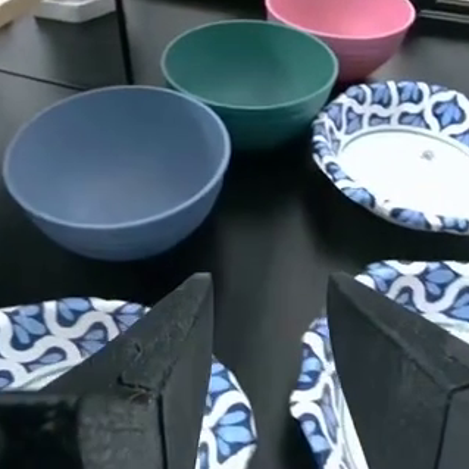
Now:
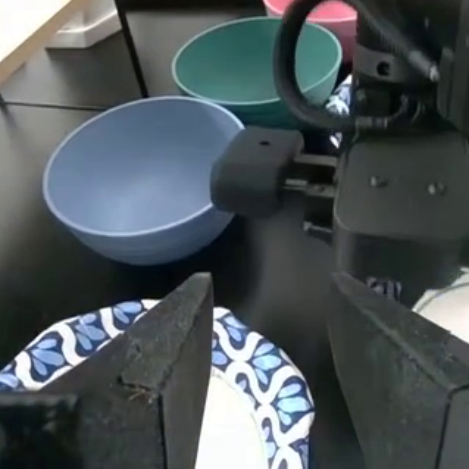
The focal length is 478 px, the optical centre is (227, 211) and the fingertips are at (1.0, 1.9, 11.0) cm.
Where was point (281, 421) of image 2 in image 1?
[219, 450]
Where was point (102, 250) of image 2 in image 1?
[59, 239]
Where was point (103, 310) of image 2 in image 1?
[47, 304]
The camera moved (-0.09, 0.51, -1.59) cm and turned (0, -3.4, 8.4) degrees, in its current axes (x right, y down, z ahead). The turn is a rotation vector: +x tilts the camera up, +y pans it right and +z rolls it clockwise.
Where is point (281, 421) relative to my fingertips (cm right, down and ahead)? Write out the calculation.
In image 1: (219, 450)
Lens distortion: small
With the camera's turn undone = (219, 450) rotated by (0, 3.4, -8.4) degrees = (282, 447)
Parallax in y = 447 − 421 = 26 px
Pixels from centre = 447 − 211 = 236 px
Depth = (focal length × move down − pixels from centre × move ahead) / parallax = (478 × 0.51 − 236 × (-1.59)) / 26 = (243.78 − (-375.24)) / 26 = 619.02 / 26 = 23.8 cm
Right of the camera = (x − centre x) × depth / focal length = (281 − 227) × 23.8 / 478 = 2.7 cm
Down from the camera = (y − centre y) × depth / focal length = (421 − 211) × 23.8 / 478 = 10.5 cm
Offset = (right, down, depth) − fingertips = (2.7, 10.5, 23.8) − (1.0, 1.9, 11.0) = (1.7, 8.6, 12.8) cm
Is that point where the fingertips would close? no
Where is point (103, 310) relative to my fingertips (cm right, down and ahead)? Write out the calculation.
In image 1: (47, 304)
Lens distortion: small
With the camera's turn undone = (47, 304) rotated by (0, 3.4, -8.4) degrees = (94, 325)
Parallax in y = 325 − 310 = 15 px
Pixels from centre = 325 − 211 = 114 px
Depth = (focal length × move down − pixels from centre × move ahead) / parallax = (478 × 0.51 − 114 × (-1.59)) / 15 = (243.78 − (-181.26)) / 15 = 425.04 / 15 = 28.3 cm
Right of the camera = (x − centre x) × depth / focal length = (103 − 227) × 28.3 / 478 = -7.3 cm
Down from the camera = (y − centre y) × depth / focal length = (310 − 211) × 28.3 / 478 = 5.9 cm
Offset = (right, down, depth) − fingertips = (-7.3, 5.9, 28.3) − (1.0, 1.9, 11.0) = (-8.3, 4.0, 17.3) cm
Is that point where the fingertips would close? no
